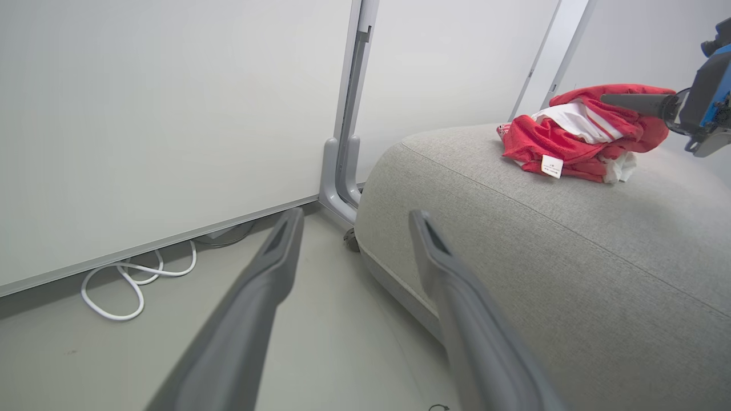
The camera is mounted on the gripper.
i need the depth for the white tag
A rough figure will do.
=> Estimated at 14 inches.
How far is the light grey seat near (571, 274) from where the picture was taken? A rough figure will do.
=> Its depth is about 12 inches.
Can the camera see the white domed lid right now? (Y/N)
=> N
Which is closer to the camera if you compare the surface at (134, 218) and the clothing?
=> Pretty sure it's the clothing.
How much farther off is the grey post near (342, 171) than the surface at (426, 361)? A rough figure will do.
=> The grey post near (342, 171) is farther by 12 inches.
